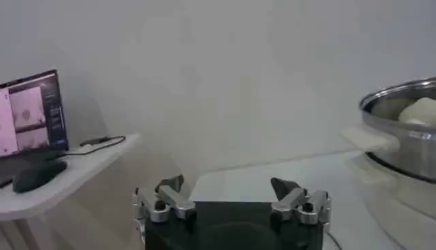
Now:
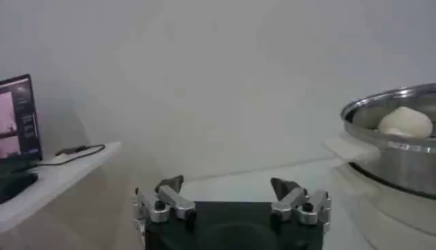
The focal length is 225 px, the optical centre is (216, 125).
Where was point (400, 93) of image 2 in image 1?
[422, 84]
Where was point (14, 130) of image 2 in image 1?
[43, 122]
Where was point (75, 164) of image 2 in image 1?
[100, 153]
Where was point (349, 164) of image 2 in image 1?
[367, 154]
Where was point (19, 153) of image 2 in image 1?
[48, 144]
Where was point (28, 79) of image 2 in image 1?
[54, 74]
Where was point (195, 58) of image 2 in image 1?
[212, 50]
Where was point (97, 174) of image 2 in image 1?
[118, 164]
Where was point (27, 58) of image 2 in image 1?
[52, 54]
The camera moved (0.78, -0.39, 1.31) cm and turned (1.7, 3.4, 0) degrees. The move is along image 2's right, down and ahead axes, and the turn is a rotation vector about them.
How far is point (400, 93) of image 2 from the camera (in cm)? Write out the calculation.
In image 1: (422, 84)
Lens distortion: small
With the camera's turn undone = (422, 84) rotated by (-1.7, -3.4, 0) degrees = (398, 93)
Disparity in x = 398 - 400 = -2 px, too small to triangulate
Depth ≈ 43.0 cm
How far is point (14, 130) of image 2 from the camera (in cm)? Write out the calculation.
In image 1: (43, 122)
Lens distortion: small
With the camera's turn undone = (43, 122) rotated by (-1.7, -3.4, 0) degrees = (21, 129)
Disparity in x = 21 - 14 = 7 px, too small to triangulate
Depth ≈ 65.7 cm
